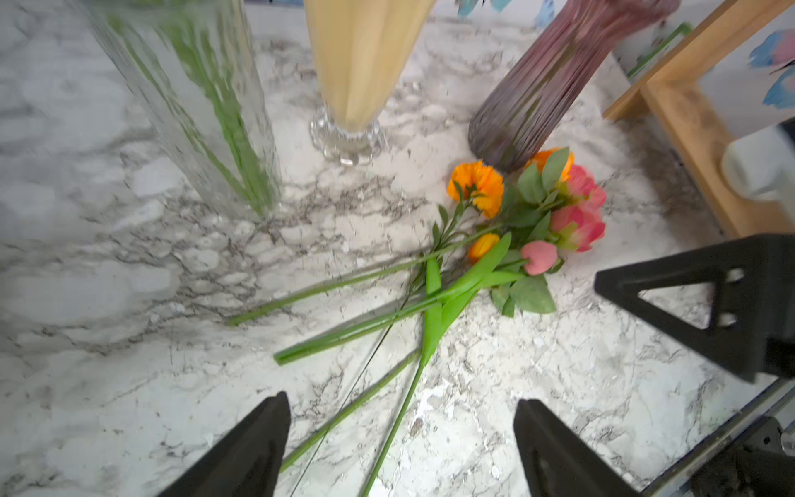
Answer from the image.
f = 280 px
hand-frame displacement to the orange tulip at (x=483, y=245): 10 centimeters right, 6 centimeters down and 24 centimeters forward
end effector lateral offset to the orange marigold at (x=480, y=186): 10 centimeters right
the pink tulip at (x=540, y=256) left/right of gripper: right
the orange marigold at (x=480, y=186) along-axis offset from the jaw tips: 29 centimeters
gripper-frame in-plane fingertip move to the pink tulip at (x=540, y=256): 16 centimeters right and 6 centimeters down
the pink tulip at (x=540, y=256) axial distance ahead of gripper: 23 centimeters
